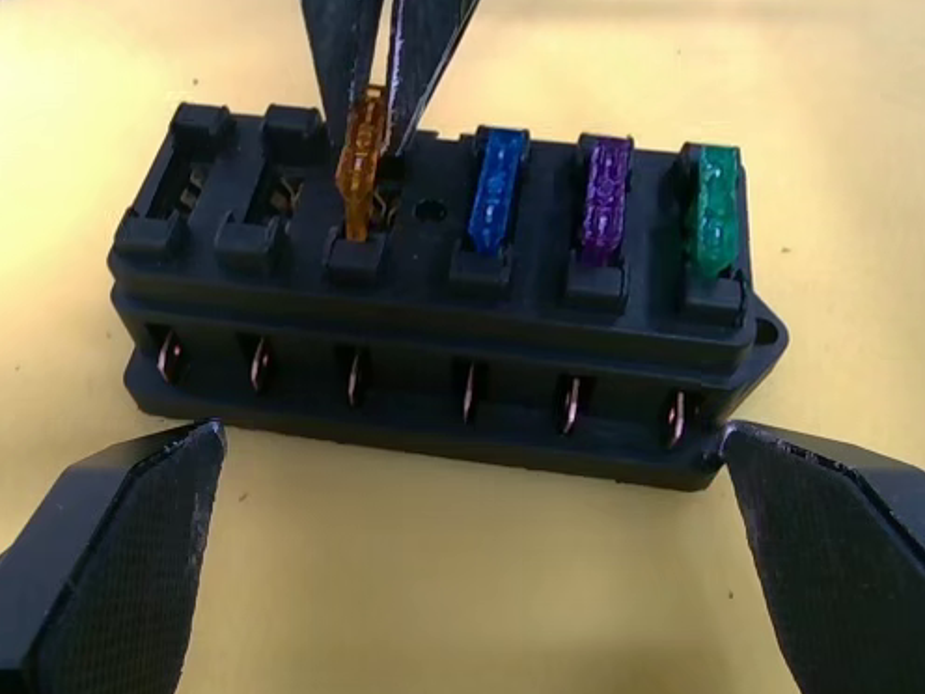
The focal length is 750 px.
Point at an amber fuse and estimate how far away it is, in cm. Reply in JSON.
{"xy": [362, 165], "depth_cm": 10.2}
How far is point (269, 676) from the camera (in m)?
0.103
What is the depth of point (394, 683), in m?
0.102
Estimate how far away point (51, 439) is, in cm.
12.5
